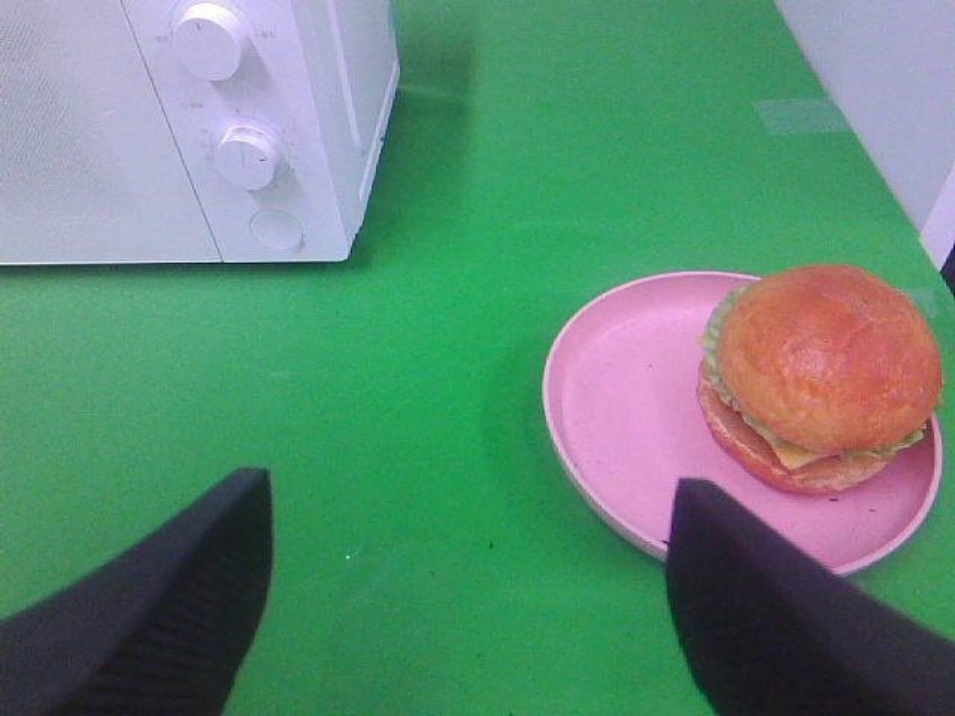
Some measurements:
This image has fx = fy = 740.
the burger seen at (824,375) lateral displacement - 16.0 centimeters to the right.
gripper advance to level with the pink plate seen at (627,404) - 29.6 centimeters.
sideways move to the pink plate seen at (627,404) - 9.5 centimeters to the right.
